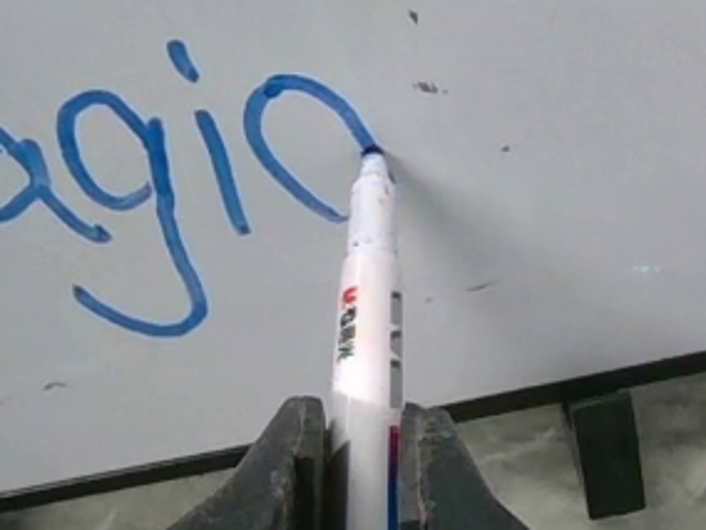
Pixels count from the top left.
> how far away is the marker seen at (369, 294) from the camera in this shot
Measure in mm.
164 mm
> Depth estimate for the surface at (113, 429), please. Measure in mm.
233 mm
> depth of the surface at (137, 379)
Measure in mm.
225 mm
